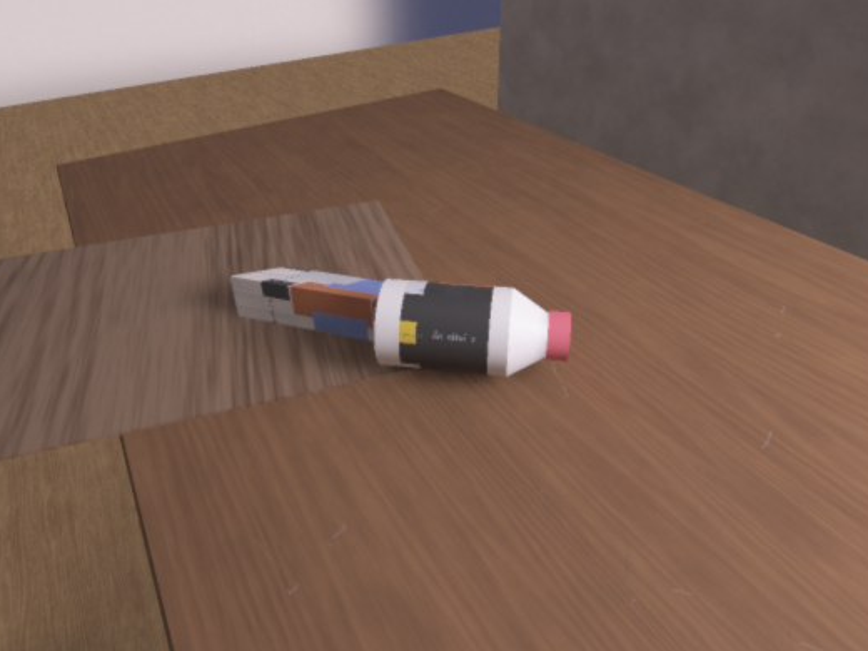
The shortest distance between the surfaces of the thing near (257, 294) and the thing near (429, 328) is 0.9 cm.
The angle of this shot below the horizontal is 37°.
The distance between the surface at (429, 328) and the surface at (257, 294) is 14.2 cm.
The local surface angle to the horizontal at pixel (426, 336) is 67°.
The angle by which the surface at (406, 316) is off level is 44°.
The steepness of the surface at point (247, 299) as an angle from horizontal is 90°.
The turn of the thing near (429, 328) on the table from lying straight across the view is 9°.
